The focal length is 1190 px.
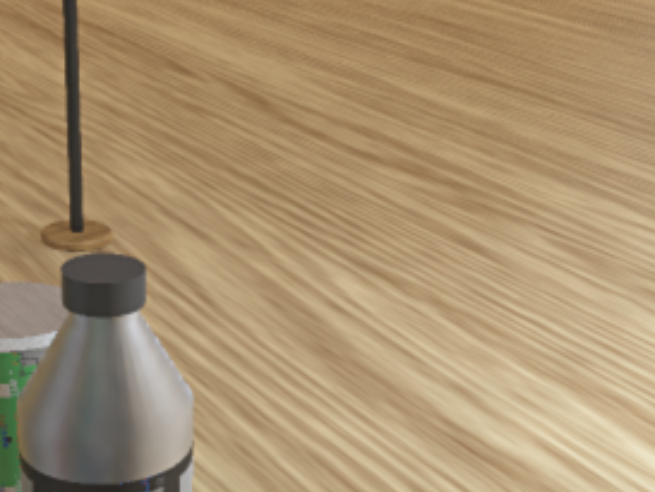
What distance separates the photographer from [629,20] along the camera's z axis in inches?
86.45

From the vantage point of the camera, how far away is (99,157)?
1.176 m

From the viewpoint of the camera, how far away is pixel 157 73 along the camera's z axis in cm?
153.4

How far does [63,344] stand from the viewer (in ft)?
1.421

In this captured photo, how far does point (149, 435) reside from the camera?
0.430 m

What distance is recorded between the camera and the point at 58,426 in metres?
0.426

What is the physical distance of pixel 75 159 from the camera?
0.931 metres

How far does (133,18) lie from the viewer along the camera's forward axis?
187.9cm
